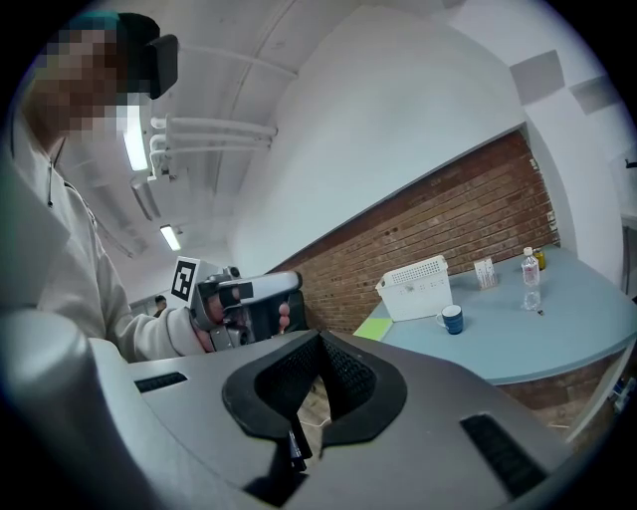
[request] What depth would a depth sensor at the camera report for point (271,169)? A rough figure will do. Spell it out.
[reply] one hundred sixty-three centimetres
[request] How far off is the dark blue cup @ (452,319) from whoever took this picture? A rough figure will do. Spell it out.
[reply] thirty-nine centimetres
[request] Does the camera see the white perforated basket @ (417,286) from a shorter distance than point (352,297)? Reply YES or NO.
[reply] YES
